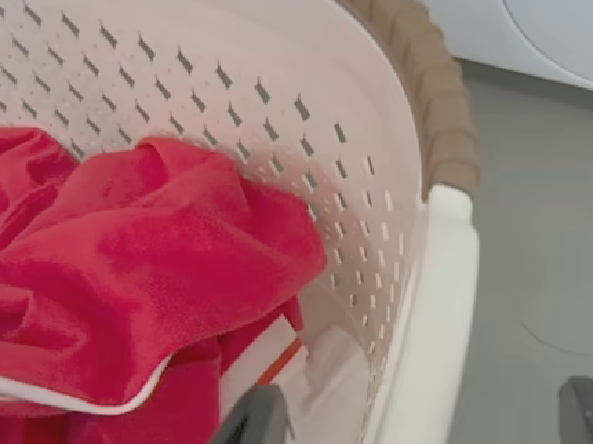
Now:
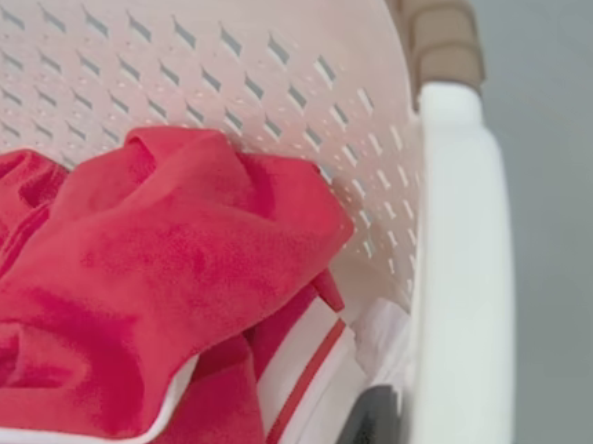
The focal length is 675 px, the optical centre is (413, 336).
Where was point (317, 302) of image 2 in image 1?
[281, 319]
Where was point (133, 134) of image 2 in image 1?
[147, 140]
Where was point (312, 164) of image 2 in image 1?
[302, 202]
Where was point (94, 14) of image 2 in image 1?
[156, 46]
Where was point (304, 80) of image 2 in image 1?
[322, 141]
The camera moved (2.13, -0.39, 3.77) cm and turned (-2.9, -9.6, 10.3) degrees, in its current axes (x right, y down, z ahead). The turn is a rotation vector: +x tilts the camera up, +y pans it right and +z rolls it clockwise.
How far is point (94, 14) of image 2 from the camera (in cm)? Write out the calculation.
In image 1: (156, 46)
Lens distortion: small
Without the rotation = (156, 46) rotated by (2.9, 9.6, -10.3) degrees = (226, 61)
Shift in x = 226 - 94 = 132 px
Pixels from centre = 226 - 413 = -187 px
Depth = (focal length * move right - pixels from centre * move ahead) / shift = (675 * 2.13 - (-187) * 3.77) / 132 = (1437.75 - (-704.99)) / 132 = 2142.74 / 132 = 16.2 cm
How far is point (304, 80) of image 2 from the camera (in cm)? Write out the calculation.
In image 1: (322, 141)
Lens distortion: small
Without the rotation = (322, 141) rotated by (2.9, 9.6, -10.3) degrees = (398, 116)
Shift in x = 398 - 304 = 94 px
Pixels from centre = 398 - 413 = -15 px
Depth = (focal length * move right - pixels from centre * move ahead) / shift = (675 * 2.13 - (-15) * 3.77) / 94 = (1437.75 - (-56.55)) / 94 = 1494.3 / 94 = 15.9 cm
